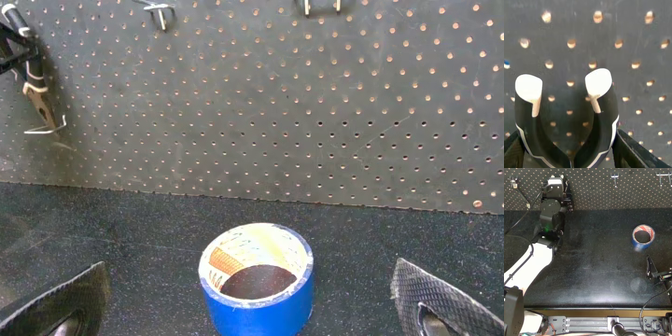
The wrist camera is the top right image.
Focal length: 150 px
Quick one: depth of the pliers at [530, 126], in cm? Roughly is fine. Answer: 8 centimetres
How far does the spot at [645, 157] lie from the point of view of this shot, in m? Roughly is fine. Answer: 0.07 metres
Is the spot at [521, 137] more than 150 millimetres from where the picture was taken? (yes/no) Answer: no
